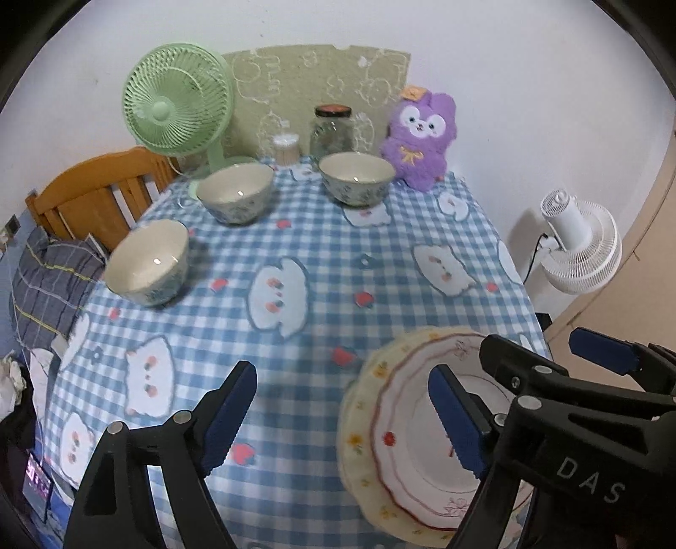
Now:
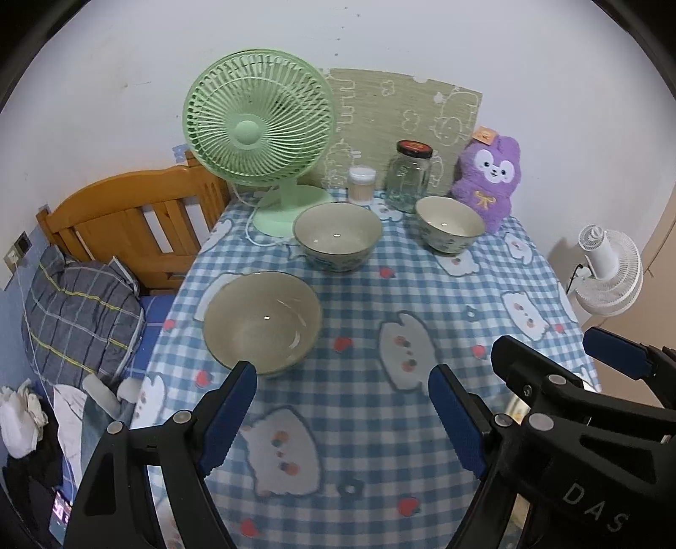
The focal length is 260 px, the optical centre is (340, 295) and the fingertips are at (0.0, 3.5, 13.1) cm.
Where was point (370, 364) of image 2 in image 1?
[236, 302]
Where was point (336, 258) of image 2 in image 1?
[222, 207]
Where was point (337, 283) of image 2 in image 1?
[234, 234]
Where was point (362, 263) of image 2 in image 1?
[257, 214]
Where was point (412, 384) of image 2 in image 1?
[271, 323]
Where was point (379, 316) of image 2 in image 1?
[261, 260]
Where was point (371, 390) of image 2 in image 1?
[230, 326]
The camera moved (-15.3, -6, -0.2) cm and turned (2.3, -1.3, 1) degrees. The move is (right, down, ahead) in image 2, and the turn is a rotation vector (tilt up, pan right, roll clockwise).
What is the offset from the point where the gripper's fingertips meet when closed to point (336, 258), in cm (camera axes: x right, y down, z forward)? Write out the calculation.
In image 1: (222, 207)
Lens distortion: too large to triangulate
Depth by eye ≈ 32.5 cm
Right of the camera = (x - centre x) * depth / focal length = (336 - 340) * 32.5 / 260 = -0.5 cm
Down from the camera = (y - centre y) * depth / focal length = (258 - 295) * 32.5 / 260 = -4.6 cm
From the fingertips = (right, down, depth) - fingertips = (-0.5, -4.6, 32.5) - (0.0, 3.5, 13.1) = (-0.5, -8.1, 19.4) cm
Between the fingers? no
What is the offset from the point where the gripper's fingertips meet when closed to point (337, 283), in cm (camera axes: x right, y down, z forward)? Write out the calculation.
In image 1: (234, 234)
Lens distortion: too large to triangulate
Depth by eye ≈ 38.2 cm
Right of the camera = (x - centre x) * depth / focal length = (337 - 340) * 38.2 / 260 = -0.4 cm
Down from the camera = (y - centre y) * depth / focal length = (283 - 295) * 38.2 / 260 = -1.8 cm
From the fingertips = (right, down, depth) - fingertips = (-0.4, -1.8, 38.2) - (0.0, 3.5, 13.1) = (-0.4, -5.3, 25.1) cm
Between the fingers? no
